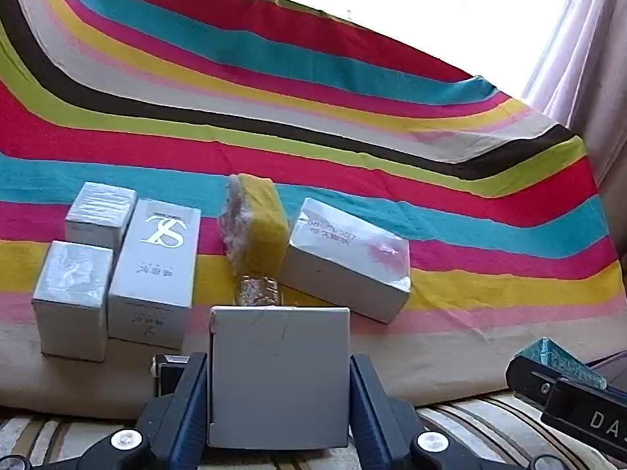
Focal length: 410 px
Q: Going by the image alone, is the tall white box at (154, 274) on the right or the left of the white square box at (278, 377)?
A: left
Q: With the camera as the reference point, is the tall white box at (154, 274) farther or closer than the white square box at (278, 377)?
A: farther
Q: I need the tall white box at (154, 274) at the teal box at (561, 361). Do I move it left or right in the picture?
A: right
Q: Please state whether the tall white box at (154, 274) is down or up from the teal box at (561, 361) in the image frame.
A: up
